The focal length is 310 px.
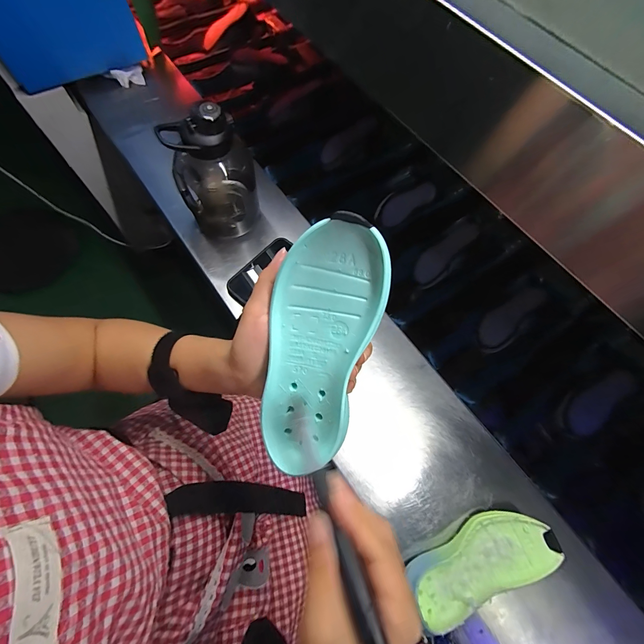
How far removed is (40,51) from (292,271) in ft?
4.465

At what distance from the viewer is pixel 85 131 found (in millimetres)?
883

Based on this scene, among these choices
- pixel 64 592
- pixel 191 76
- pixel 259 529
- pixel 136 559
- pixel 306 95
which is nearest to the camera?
pixel 64 592

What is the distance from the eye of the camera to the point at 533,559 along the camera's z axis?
444mm

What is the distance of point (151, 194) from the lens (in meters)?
0.678

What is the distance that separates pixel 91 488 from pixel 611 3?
1.901 ft

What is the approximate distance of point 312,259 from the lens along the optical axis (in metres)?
0.223

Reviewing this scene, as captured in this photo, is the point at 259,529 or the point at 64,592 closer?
the point at 64,592

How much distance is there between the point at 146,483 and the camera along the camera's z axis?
1.003 ft

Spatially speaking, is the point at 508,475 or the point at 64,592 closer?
the point at 64,592

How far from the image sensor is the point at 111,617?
202 millimetres

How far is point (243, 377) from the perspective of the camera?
25.1cm

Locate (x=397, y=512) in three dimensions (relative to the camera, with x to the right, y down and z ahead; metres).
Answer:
(0.112, 0.282, 0.465)

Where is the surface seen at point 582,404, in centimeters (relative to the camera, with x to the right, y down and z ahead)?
(46.3, 14.7, 55.9)

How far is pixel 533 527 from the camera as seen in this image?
1.467 feet

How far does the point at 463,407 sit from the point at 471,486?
4.80 inches

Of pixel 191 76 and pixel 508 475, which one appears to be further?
pixel 191 76

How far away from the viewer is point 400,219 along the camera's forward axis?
70.4 centimetres

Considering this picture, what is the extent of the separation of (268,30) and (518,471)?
1.345 m

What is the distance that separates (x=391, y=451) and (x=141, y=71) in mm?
1082

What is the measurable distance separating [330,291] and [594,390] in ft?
1.991

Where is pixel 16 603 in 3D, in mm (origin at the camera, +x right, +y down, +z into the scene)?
(-142, 131, 146)

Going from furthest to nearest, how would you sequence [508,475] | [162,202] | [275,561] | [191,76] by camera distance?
1. [191,76]
2. [162,202]
3. [508,475]
4. [275,561]
